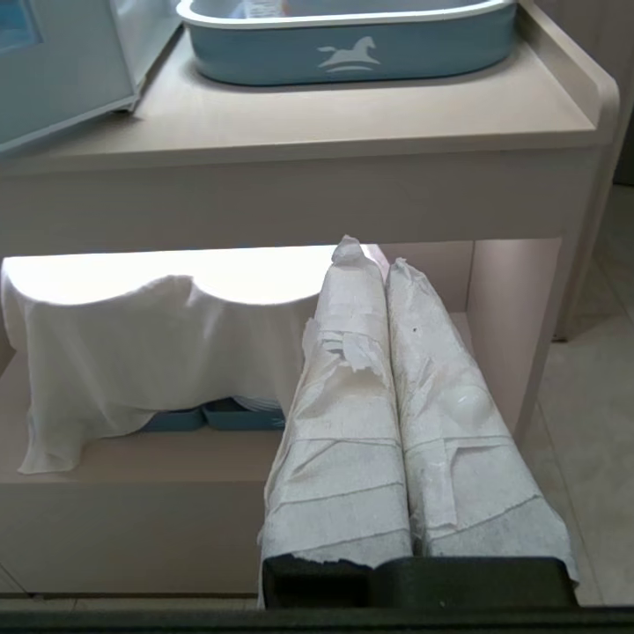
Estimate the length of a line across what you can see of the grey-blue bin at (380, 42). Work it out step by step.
Actual size ~ 31.4 cm
Opposite edges: (192, 42), (513, 42)
Apparent size = 513 - 192 = 321 px
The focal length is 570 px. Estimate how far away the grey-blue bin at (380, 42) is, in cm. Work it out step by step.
Depth = focal length * actual size / apparent size = 570 * 31.4 / 321 = 55.8 cm
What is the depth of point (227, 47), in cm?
53.9
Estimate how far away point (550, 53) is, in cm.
52.8
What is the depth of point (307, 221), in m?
0.51
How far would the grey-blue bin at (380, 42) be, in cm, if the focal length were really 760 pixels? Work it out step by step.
Depth = focal length * actual size / apparent size = 760 * 31.4 / 321 = 74.3 cm
